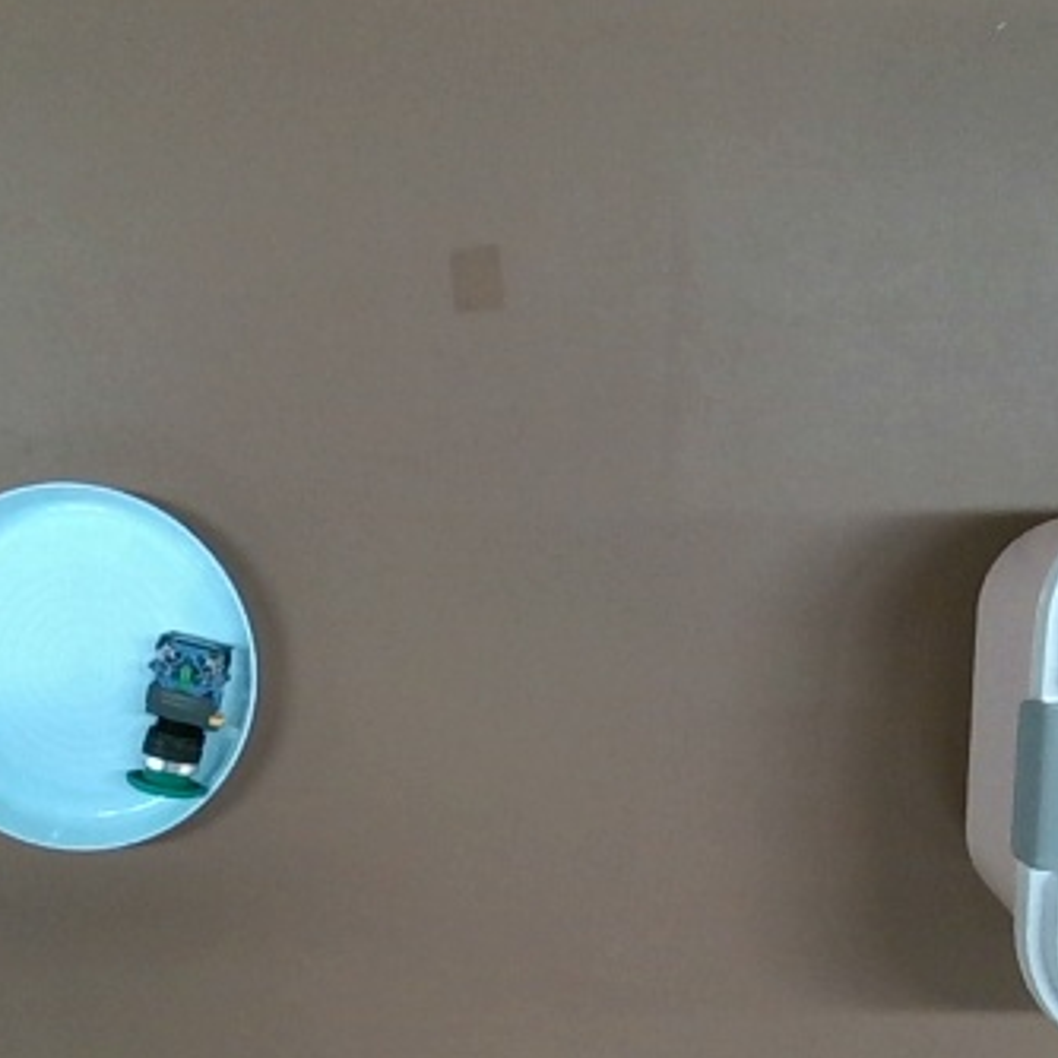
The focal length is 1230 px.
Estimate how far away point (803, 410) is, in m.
0.585
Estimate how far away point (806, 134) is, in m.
0.565
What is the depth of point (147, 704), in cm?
59.5
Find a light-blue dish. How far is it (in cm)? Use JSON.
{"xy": [30, 616], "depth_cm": 61.5}
